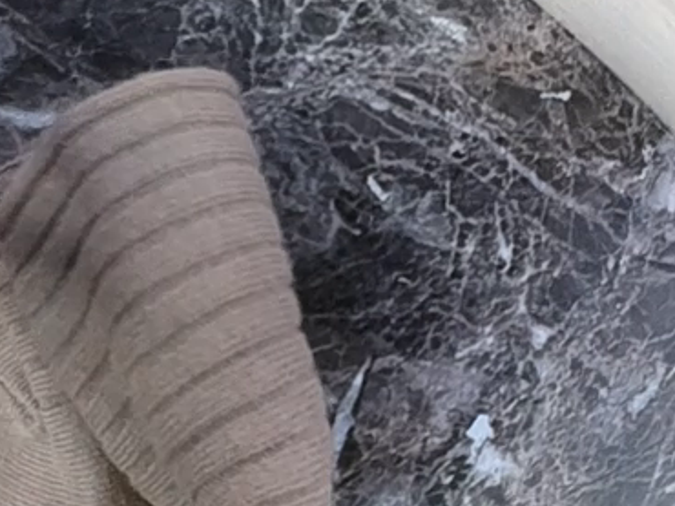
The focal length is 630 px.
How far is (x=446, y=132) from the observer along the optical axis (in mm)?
131

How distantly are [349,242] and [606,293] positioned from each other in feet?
0.213

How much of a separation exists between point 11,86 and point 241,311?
0.075m

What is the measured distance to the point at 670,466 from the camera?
148 mm

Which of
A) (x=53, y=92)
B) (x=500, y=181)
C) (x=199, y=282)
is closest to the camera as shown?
(x=199, y=282)

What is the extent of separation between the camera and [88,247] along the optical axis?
8.3 centimetres

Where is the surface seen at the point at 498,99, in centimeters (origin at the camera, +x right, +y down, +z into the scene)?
(3.6, -3.4, 13.4)

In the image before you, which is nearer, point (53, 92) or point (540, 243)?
point (53, 92)

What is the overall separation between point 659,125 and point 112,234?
134 millimetres

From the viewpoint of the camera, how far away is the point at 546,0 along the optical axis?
0.132 m

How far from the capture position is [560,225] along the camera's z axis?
13.8 centimetres

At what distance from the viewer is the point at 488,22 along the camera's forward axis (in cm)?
13.4

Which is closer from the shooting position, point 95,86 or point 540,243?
point 95,86

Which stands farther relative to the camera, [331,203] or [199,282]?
[331,203]

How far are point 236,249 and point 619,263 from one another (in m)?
0.102

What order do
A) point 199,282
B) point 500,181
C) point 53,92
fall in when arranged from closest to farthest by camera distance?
point 199,282
point 53,92
point 500,181

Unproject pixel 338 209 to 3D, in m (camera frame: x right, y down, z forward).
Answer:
(0.000, -0.009, 0.126)

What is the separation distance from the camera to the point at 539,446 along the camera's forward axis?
5.42 inches

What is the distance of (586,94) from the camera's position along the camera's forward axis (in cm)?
13.9

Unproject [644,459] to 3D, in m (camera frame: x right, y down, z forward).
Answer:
(0.082, 0.052, 0.145)

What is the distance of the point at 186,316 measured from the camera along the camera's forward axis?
0.250 ft

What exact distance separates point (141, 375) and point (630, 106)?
12.9cm

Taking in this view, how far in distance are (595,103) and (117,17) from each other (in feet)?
0.360
